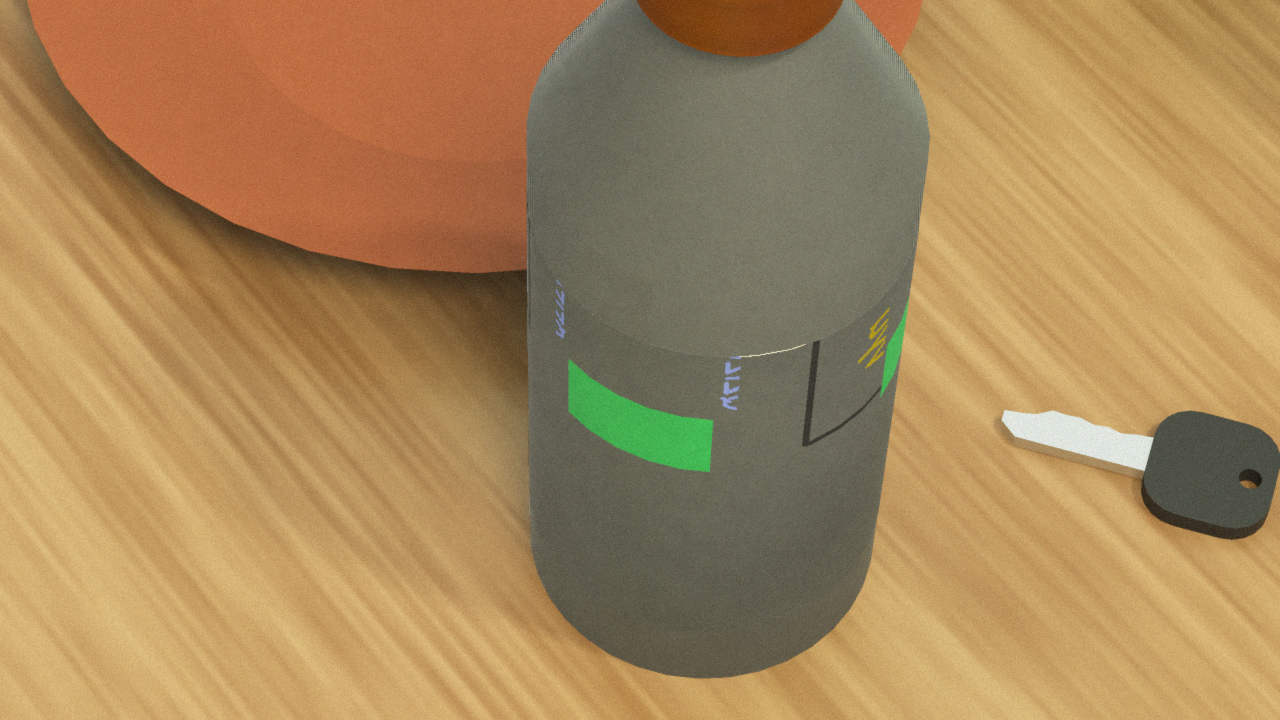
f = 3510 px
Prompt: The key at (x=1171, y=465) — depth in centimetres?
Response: The key at (x=1171, y=465) sits about 60.3 cm away.

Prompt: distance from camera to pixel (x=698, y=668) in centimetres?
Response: Around 57.9 cm.

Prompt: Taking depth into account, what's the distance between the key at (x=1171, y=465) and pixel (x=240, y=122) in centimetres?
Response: Roughly 17.7 cm in a straight line.

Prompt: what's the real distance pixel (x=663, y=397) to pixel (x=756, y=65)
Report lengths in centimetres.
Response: The distance is about 6.1 cm.

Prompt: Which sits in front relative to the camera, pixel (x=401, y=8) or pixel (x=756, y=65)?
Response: Pixel (x=756, y=65) is nearer the lens.

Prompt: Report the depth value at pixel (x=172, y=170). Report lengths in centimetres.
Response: 61.5 cm from the camera.

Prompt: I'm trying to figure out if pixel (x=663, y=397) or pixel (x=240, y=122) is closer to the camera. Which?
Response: Pixel (x=663, y=397) is in front.

